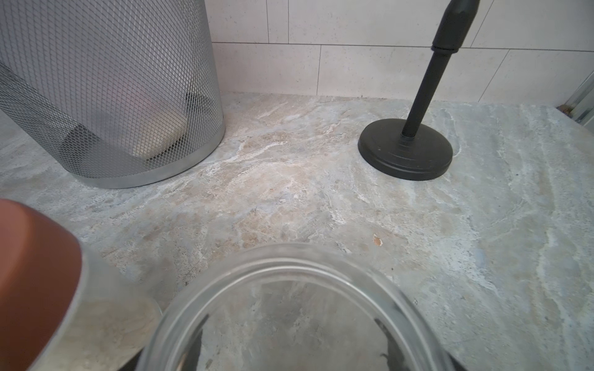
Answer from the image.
- the jar at 287,307 from gripper fingertips (m): 0.062
